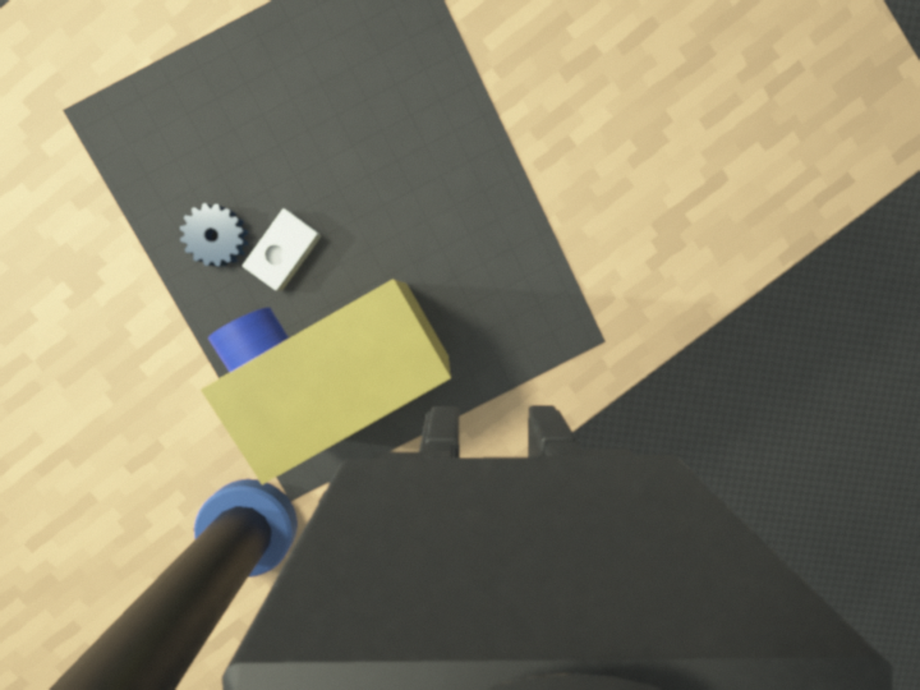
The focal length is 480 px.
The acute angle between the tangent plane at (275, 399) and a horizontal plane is 0°.
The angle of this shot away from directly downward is 7°.
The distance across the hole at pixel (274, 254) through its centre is 18 millimetres.
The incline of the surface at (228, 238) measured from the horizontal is 0°.
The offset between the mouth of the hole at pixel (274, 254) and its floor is 6 millimetres.
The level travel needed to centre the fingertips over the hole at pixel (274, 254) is 183 millimetres.
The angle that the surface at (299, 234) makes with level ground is 0°.
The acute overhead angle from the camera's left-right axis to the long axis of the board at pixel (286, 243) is 53°.
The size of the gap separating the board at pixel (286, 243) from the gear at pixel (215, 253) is 10 millimetres.
